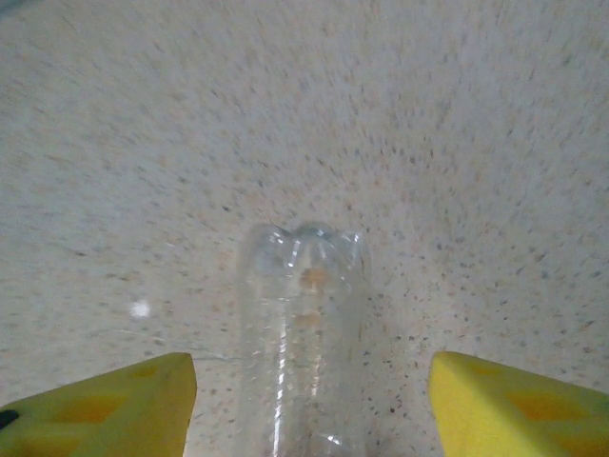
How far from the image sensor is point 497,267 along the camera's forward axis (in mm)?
201

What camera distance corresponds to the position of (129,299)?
0.223 metres

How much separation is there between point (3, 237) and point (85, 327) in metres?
0.087

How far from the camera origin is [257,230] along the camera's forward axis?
0.727 ft

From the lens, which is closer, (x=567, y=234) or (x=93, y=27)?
(x=567, y=234)

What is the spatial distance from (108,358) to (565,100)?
0.306 m

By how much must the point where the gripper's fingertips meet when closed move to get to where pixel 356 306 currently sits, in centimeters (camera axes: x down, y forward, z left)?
(0.6, 11.1, -2.6)

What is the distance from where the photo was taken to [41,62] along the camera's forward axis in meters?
0.268

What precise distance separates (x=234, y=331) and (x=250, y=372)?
0.024 metres

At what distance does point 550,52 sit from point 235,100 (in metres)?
0.195

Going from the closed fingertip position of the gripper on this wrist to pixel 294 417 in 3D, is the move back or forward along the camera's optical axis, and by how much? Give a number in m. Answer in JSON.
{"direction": "forward", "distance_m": 0.103}

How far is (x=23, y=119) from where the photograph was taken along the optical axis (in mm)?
260

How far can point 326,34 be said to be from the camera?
0.797ft

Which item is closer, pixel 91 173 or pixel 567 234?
pixel 567 234

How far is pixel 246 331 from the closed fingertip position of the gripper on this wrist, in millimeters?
124

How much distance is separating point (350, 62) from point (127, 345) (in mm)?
220

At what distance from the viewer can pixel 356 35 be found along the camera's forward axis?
9.45 inches

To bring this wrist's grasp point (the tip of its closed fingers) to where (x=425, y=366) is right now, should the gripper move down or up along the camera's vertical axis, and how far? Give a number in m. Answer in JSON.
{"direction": "down", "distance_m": 0.036}

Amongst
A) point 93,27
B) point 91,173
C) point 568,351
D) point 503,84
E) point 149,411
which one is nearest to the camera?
point 149,411

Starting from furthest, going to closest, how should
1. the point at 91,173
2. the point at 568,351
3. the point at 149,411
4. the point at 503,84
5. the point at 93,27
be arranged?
the point at 93,27 → the point at 91,173 → the point at 503,84 → the point at 568,351 → the point at 149,411

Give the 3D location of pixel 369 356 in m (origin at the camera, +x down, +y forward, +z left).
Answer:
(0.067, 0.200, -0.034)

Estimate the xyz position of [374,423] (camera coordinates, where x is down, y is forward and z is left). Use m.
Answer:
(0.099, 0.192, -0.036)

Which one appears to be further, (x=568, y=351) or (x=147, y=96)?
(x=147, y=96)

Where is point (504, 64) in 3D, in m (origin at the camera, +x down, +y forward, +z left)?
(-0.102, 0.223, -0.121)

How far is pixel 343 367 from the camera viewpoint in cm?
19.9

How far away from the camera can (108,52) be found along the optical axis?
10.32 inches
